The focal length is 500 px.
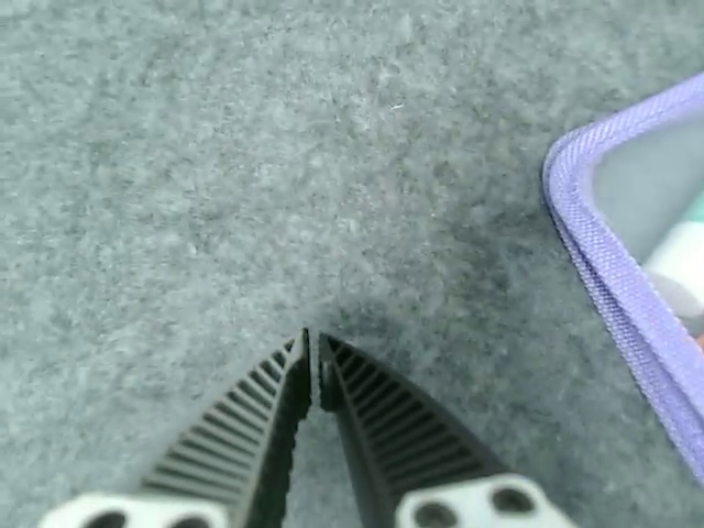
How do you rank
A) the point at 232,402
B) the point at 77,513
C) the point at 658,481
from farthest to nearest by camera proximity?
1. the point at 658,481
2. the point at 232,402
3. the point at 77,513

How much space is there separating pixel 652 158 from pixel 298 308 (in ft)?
0.432

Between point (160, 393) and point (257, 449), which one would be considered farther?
point (160, 393)

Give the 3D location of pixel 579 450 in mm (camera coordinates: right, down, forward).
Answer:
(68, 55, 148)

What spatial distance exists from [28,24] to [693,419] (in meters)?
0.254

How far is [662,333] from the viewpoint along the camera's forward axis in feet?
0.449

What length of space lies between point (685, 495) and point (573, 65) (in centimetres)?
14.6

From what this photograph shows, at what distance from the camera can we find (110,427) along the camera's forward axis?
0.145m

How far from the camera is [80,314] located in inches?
6.03

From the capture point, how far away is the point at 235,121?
17.1 centimetres

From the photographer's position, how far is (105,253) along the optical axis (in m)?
0.158

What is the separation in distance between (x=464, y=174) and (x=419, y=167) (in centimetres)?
1.5

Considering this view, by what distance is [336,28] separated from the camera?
0.597ft

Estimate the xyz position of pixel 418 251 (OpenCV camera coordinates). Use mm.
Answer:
(22, -4, 161)

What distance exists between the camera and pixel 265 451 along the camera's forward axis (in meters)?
0.087

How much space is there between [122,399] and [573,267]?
145 millimetres

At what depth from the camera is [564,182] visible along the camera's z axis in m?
0.155

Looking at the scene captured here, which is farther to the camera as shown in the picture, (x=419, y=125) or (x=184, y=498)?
(x=419, y=125)

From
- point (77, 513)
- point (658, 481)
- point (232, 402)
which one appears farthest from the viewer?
point (658, 481)

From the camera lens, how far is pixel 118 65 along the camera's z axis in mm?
175

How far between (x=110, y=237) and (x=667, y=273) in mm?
172

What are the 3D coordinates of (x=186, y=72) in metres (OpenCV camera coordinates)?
(-0.058, -0.067, 0.175)
